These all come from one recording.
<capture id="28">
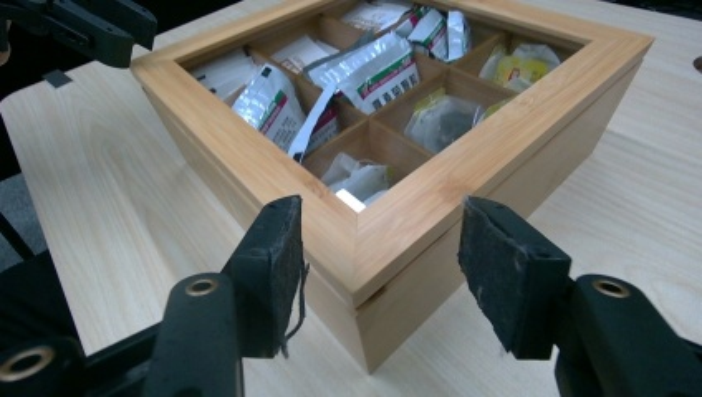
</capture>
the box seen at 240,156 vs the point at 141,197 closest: box seen at 240,156
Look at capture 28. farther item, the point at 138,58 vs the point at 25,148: point at 25,148
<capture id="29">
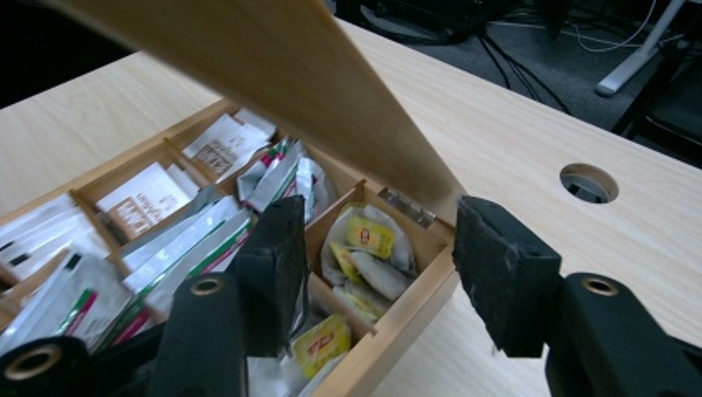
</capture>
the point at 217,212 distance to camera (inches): 8.3
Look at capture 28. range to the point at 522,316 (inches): 2.8
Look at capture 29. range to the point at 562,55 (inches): 62.9
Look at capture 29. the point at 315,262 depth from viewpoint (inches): 9.3
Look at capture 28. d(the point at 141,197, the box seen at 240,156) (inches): 6.6
